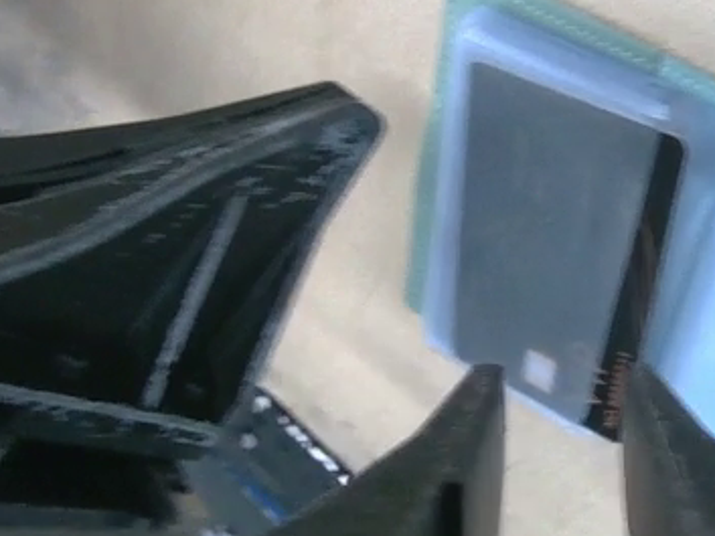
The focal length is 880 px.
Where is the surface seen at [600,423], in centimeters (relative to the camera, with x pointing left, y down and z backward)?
(-6.0, 3.9, -21.1)

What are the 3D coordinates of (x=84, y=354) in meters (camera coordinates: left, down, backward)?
(0.052, 0.017, -0.189)

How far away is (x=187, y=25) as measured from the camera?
12.47 inches

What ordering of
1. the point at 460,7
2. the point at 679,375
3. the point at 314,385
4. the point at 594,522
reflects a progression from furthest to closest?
the point at 314,385, the point at 594,522, the point at 460,7, the point at 679,375

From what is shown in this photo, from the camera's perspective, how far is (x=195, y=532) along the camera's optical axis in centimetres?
19.2

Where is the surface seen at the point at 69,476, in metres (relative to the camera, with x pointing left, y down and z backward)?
(0.054, 0.040, -0.185)

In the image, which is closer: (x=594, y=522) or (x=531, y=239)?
(x=531, y=239)

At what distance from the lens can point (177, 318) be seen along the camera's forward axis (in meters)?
0.195

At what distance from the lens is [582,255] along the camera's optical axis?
0.192 meters

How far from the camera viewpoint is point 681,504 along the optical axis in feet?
0.265

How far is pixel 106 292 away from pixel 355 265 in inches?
4.68

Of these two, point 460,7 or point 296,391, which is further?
point 296,391

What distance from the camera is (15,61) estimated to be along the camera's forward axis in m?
0.442

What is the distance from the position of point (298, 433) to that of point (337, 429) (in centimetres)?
2.7

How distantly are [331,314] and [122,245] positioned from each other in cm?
14.2

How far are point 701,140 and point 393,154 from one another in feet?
0.342

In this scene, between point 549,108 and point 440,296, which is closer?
point 549,108

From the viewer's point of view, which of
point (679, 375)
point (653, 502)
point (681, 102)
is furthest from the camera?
point (679, 375)

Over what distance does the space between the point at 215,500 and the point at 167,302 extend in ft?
0.922

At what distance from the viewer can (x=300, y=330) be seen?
340 millimetres

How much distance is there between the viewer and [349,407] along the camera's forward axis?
33.6 centimetres

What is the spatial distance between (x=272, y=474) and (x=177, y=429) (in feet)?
0.687

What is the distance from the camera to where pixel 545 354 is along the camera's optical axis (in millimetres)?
215
